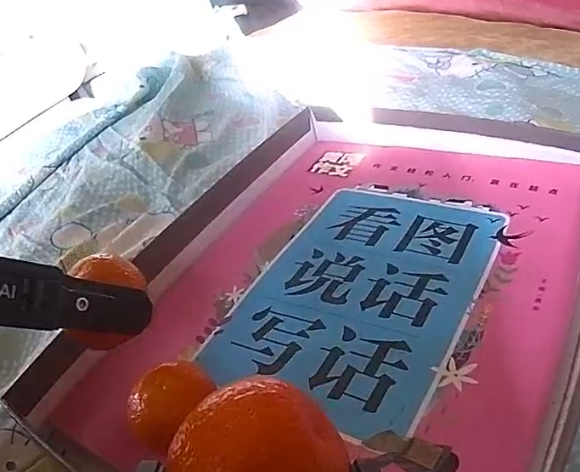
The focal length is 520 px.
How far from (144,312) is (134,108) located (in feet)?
1.606

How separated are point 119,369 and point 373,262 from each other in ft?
0.471

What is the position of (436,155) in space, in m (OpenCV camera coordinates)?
(0.101, -0.058, 0.349)

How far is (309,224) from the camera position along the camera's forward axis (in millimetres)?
317

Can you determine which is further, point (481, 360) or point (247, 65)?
point (247, 65)

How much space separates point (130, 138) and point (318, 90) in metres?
0.190

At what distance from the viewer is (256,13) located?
165.4cm

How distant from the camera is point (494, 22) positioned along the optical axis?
0.669 meters

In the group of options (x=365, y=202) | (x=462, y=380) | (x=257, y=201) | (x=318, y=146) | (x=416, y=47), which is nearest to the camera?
(x=462, y=380)

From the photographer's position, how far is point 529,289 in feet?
0.767

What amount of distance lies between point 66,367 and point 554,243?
10.39 inches

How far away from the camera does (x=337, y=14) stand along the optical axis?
2.781 feet

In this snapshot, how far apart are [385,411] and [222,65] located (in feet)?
1.646

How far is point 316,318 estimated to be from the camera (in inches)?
9.77

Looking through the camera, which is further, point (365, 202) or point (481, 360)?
point (365, 202)

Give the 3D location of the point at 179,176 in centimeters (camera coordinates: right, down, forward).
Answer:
(-8.9, -5.0, 42.1)

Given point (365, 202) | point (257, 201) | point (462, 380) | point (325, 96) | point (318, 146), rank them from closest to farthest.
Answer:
point (462, 380) → point (365, 202) → point (257, 201) → point (318, 146) → point (325, 96)

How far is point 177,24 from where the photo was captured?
1496 millimetres

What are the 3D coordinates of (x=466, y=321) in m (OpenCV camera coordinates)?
(0.081, 0.036, 0.226)

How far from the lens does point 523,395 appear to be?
0.615ft

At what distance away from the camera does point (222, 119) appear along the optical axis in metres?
0.496

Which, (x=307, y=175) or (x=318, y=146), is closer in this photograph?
(x=307, y=175)

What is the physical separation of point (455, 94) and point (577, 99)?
0.379 feet
